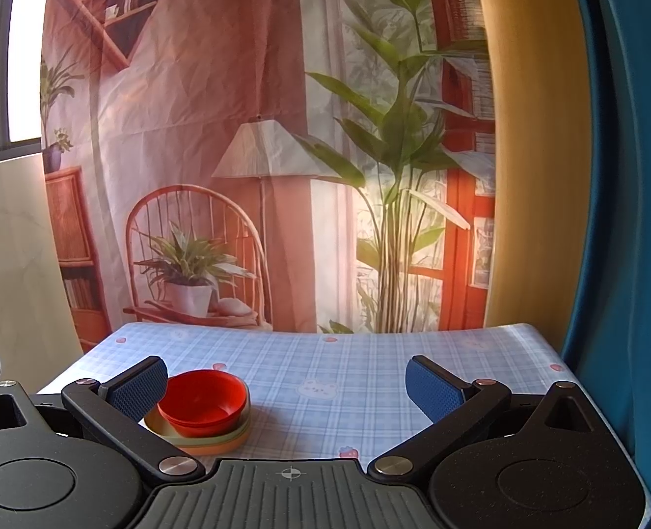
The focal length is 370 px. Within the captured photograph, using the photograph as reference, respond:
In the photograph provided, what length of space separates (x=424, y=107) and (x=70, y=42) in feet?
3.262

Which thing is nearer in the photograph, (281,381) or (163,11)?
(281,381)

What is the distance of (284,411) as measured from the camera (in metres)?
0.515

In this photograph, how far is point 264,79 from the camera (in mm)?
704

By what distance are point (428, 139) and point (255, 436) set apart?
24.40 inches

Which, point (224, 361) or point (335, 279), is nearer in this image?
point (224, 361)

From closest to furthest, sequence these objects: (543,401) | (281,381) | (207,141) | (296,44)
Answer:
(543,401) → (281,381) → (296,44) → (207,141)

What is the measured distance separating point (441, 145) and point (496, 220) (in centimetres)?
19.6

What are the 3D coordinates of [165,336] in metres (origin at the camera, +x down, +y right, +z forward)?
(0.157, -0.347, 0.735)

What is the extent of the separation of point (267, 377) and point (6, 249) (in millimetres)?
1035

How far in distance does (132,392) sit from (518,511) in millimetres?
104

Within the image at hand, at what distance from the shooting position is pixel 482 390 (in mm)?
87

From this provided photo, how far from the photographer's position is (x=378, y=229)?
0.768m

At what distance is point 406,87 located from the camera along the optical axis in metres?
0.668

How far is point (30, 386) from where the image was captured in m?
0.975

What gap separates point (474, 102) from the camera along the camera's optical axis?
2.136 feet

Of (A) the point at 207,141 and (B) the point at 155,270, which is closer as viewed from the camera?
(A) the point at 207,141

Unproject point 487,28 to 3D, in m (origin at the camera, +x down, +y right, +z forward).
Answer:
(-0.495, 0.355, 0.605)

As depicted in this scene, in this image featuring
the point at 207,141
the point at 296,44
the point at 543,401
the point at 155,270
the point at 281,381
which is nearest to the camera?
the point at 543,401

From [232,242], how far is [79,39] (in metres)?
0.778

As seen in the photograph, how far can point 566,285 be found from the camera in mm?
774

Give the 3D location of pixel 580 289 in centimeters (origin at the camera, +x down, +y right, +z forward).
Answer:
(5.5, 60.6, 71.6)

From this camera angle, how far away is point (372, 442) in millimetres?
446
